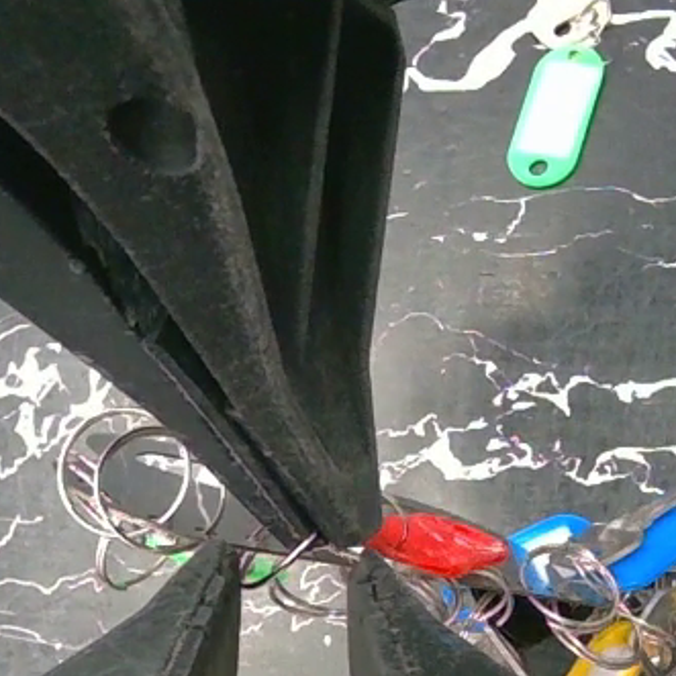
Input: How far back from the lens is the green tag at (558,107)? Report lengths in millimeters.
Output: 279
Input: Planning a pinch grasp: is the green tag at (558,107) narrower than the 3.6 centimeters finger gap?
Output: Yes
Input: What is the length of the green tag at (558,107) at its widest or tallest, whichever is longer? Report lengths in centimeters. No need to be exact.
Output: 5
